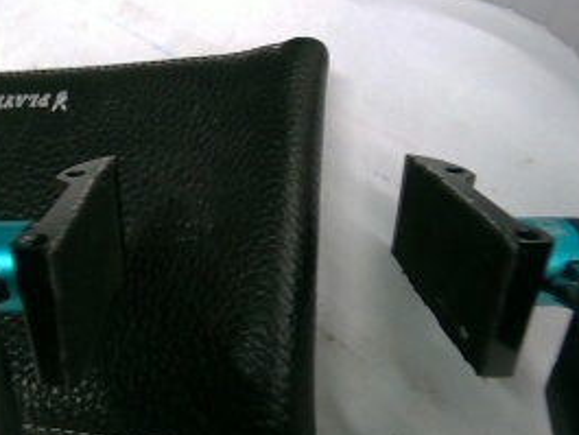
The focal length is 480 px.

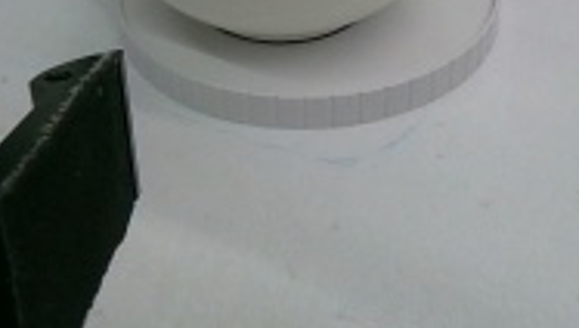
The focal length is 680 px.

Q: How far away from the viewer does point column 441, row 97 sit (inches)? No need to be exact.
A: 10
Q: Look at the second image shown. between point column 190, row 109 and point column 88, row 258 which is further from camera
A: point column 190, row 109
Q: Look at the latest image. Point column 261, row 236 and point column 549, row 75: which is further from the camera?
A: point column 549, row 75
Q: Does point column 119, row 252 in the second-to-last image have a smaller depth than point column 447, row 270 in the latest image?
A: Yes.
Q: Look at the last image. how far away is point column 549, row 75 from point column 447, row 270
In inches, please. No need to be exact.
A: 4
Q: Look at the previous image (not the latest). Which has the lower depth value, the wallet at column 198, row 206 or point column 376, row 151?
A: wallet at column 198, row 206
